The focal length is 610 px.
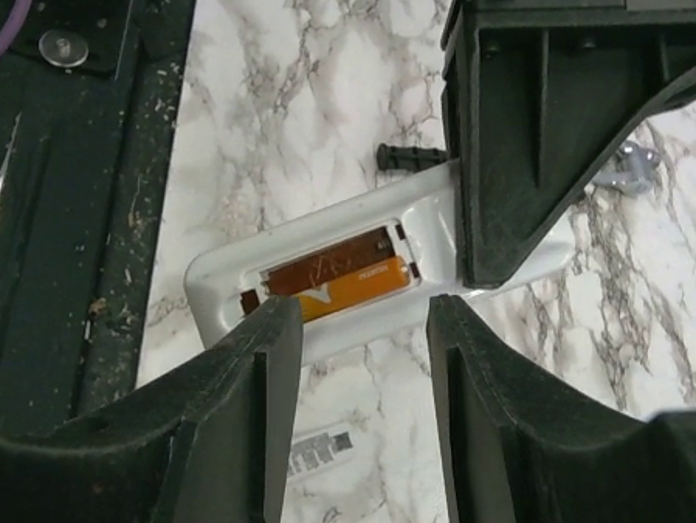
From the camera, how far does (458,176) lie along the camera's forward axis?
20.3 centimetres

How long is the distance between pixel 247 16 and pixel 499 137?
1.217ft

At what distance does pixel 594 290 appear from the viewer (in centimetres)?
53.2

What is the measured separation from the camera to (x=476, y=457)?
0.078 m

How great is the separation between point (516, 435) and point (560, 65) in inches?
6.00

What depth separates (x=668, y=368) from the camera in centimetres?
53.3

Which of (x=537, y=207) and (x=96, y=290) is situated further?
(x=96, y=290)

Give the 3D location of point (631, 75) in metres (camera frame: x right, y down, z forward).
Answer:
(0.090, -0.059, 0.184)

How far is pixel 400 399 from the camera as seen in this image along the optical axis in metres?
0.427

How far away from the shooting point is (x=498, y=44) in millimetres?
181

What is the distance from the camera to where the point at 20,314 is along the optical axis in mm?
360

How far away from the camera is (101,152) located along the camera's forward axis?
1.345 feet

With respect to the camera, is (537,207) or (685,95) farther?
(685,95)

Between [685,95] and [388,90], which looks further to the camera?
[388,90]

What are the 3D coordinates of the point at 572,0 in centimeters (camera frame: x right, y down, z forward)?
(6.7, -7.7, 17.2)

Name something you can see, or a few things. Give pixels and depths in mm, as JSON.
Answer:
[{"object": "orange battery", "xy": [361, 284], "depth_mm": 200}]

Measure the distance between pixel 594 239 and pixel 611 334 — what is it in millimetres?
91

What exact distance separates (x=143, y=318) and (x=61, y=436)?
329 millimetres
